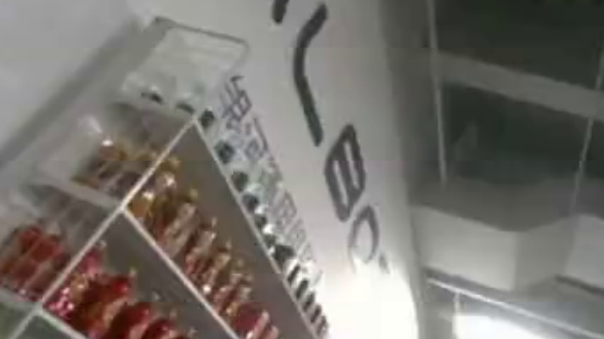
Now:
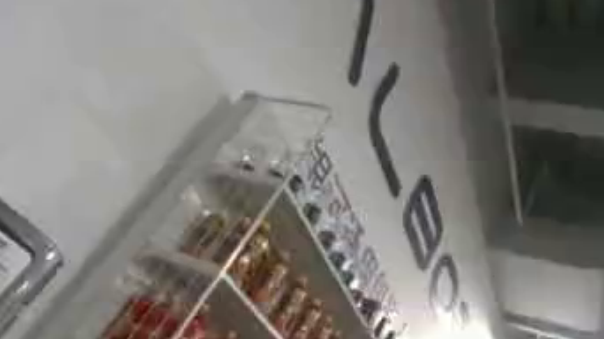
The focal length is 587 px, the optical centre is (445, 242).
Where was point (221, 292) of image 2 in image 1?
[120, 227]
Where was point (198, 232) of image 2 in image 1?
[96, 162]
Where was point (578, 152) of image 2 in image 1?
[505, 114]
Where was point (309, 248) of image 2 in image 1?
[221, 188]
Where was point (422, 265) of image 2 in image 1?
[342, 215]
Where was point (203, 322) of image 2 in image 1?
[100, 258]
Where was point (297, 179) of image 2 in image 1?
[210, 115]
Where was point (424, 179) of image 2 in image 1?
[349, 128]
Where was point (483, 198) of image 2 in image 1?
[407, 153]
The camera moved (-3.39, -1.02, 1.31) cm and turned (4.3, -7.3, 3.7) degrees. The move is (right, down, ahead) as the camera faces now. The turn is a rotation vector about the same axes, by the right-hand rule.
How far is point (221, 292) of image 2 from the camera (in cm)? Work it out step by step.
In image 1: (120, 227)
Lens distortion: small
Corrected for the turn = (120, 227) rotated by (-4.3, 7.3, -3.7) degrees = (212, 288)
Parallax in x = 212 − 221 = -9 px, too small to triangulate
Estimated depth ≈ 170.3 cm
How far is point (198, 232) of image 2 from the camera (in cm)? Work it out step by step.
In image 1: (96, 162)
Lens distortion: small
Corrected for the turn = (96, 162) rotated by (-4.3, 7.3, -3.7) degrees = (190, 229)
Parallax in x = 190 − 198 = -8 px, too small to triangulate
Estimated depth ≈ 181.3 cm
